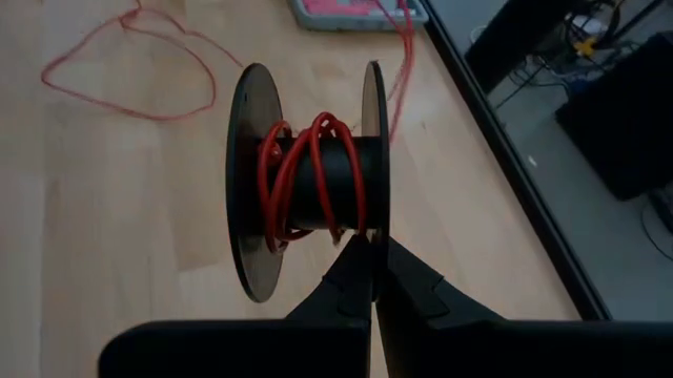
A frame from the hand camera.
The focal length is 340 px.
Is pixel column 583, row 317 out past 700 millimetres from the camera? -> No
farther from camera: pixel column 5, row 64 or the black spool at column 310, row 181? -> Pixel column 5, row 64
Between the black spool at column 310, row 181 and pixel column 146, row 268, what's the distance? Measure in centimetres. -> 21.5 centimetres
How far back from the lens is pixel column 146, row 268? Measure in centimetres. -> 26.0 centimetres
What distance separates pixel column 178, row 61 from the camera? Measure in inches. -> 14.0 inches
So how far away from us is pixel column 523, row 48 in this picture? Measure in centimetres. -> 92.5 centimetres
